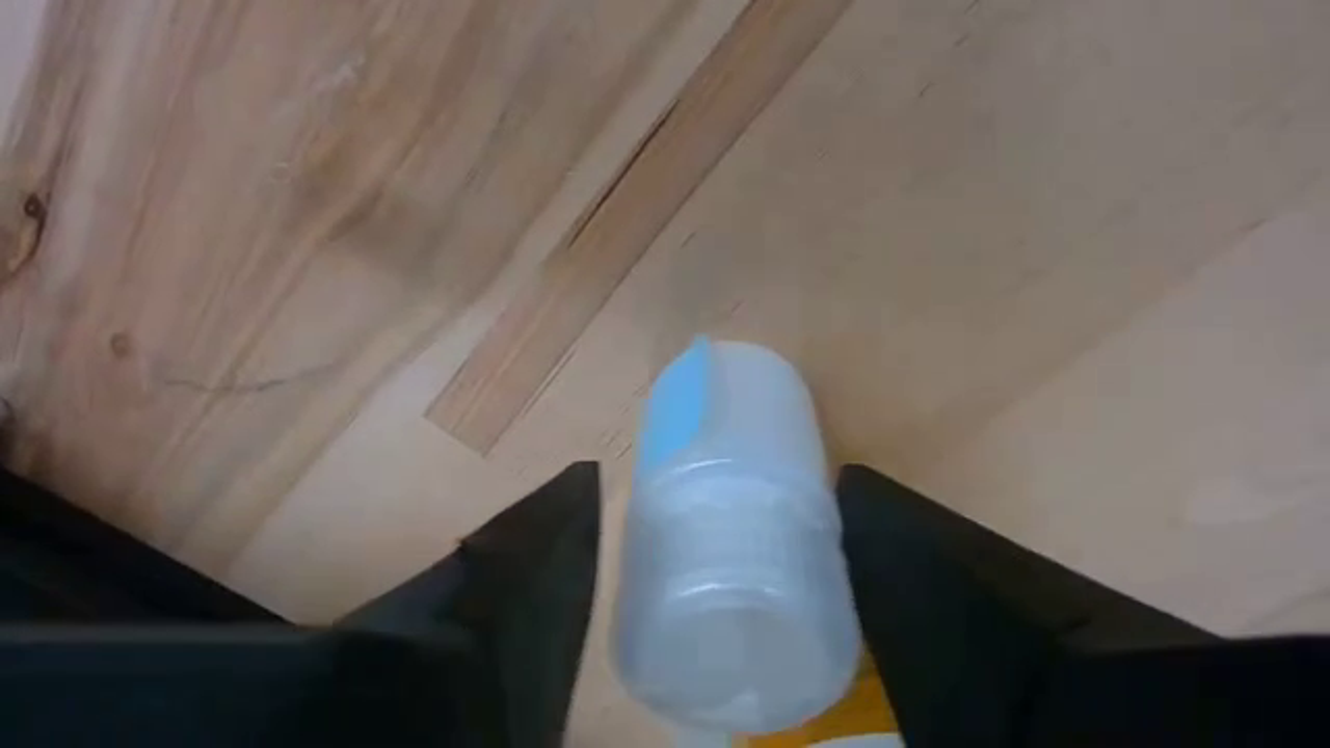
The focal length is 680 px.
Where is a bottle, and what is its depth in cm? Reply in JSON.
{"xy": [736, 624], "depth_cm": 8.6}
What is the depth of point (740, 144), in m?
0.113
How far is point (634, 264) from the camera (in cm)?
12.5
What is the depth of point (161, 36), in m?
0.110
